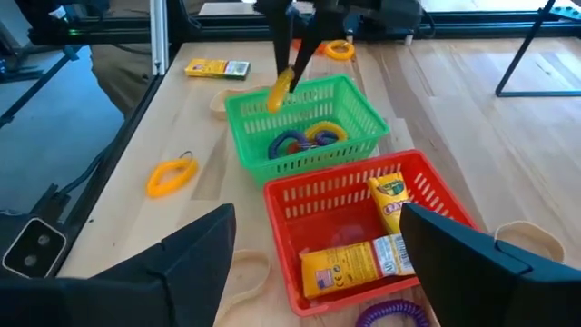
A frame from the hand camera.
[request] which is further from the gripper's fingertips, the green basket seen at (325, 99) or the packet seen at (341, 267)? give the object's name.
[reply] green basket
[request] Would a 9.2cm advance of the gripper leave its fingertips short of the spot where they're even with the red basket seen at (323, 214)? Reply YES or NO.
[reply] YES.
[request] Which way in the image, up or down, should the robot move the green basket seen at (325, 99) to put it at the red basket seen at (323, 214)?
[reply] down
